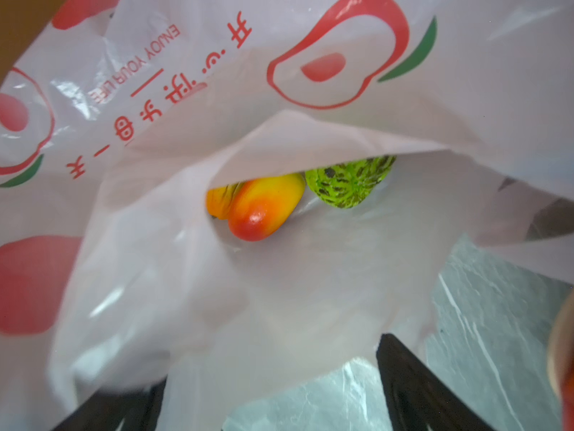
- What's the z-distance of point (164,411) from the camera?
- 10.7 in.
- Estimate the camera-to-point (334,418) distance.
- 9.0 in.
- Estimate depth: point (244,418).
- 10.6 in.
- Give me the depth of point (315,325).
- 9.2 in.
